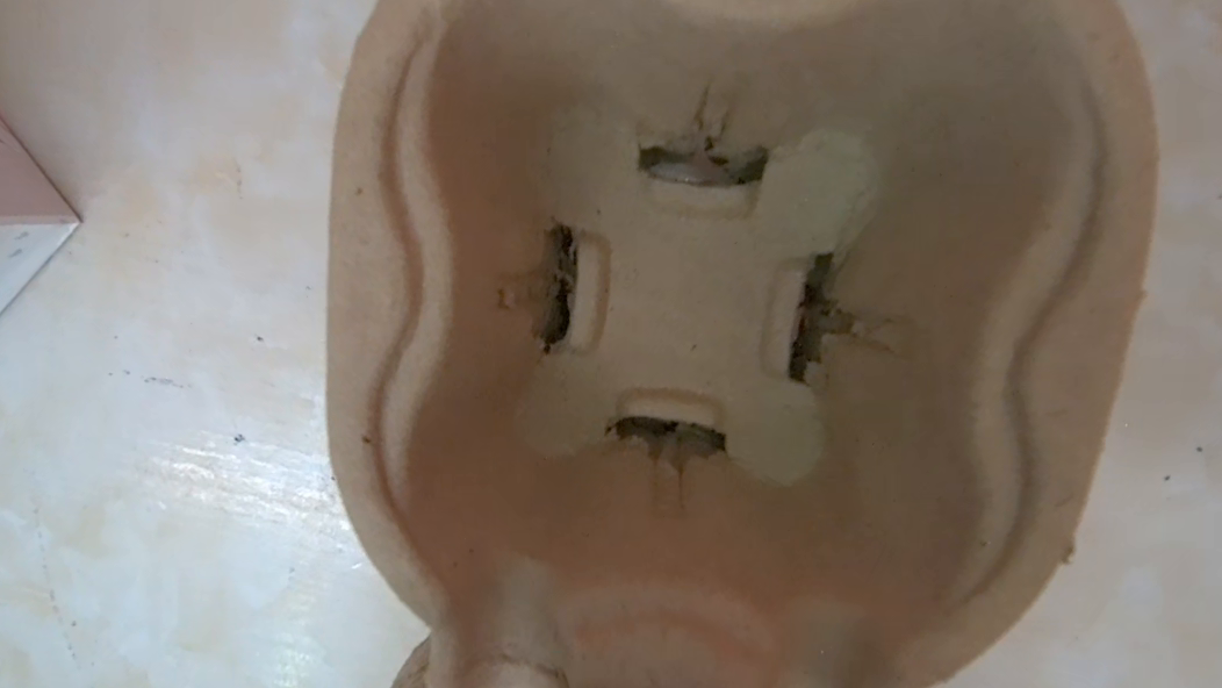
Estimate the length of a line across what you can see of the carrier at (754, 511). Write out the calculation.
Actual span ~ 10.2 cm
Edge pixels: (345, 506), (1080, 515)
Apparent span = sqrt((1080 - 345)**2 + (515 - 506)**2) = 735 px
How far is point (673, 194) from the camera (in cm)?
13.7
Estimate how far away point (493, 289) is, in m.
0.122
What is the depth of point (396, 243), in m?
0.106
